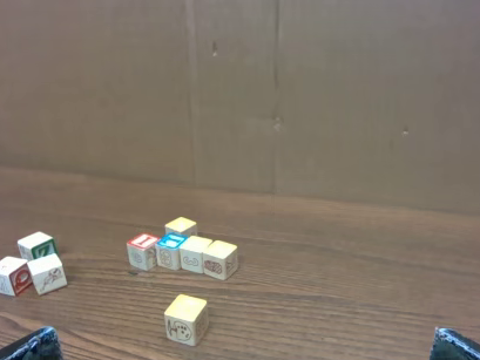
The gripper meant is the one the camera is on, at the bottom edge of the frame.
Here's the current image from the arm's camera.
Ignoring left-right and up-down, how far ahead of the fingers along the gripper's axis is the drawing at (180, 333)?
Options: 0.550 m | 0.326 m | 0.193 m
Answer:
0.193 m
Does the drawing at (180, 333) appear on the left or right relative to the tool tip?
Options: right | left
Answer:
left
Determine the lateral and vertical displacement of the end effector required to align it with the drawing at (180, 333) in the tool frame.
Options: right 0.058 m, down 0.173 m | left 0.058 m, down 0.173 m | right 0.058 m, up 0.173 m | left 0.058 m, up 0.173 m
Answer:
left 0.058 m, down 0.173 m
